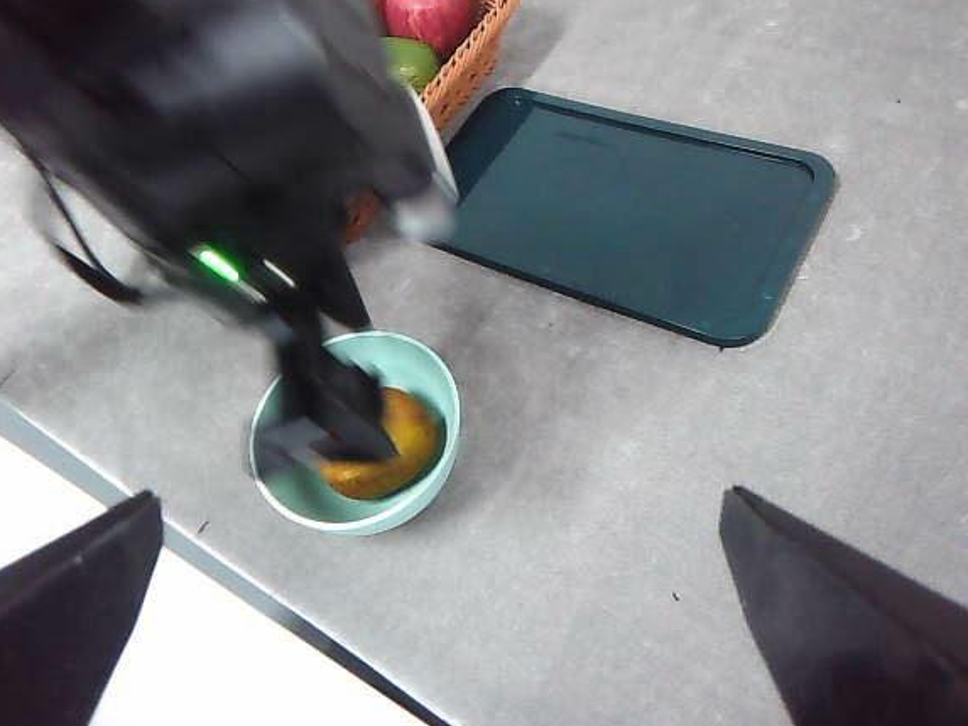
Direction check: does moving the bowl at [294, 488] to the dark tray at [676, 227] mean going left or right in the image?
right

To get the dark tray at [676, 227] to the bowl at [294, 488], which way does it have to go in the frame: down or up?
down

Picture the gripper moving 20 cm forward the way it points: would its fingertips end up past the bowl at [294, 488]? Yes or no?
no

